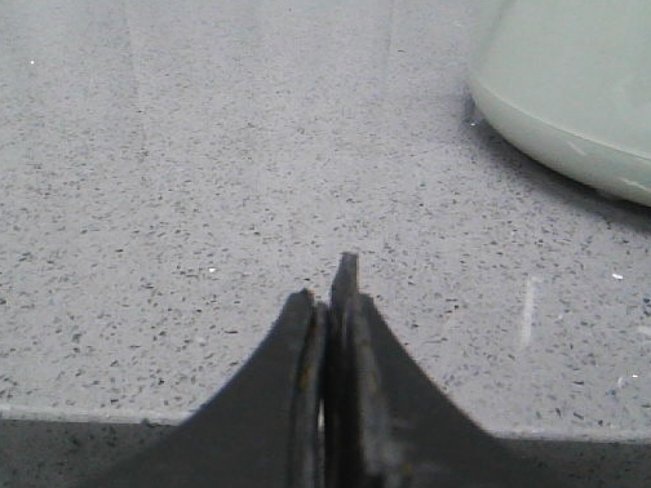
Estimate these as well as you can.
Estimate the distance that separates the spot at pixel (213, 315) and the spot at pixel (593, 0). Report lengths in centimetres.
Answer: roughly 19.5 centimeters
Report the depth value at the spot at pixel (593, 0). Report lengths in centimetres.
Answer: roughly 25.1 centimeters
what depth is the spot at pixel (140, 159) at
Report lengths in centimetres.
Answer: roughly 31.6 centimeters
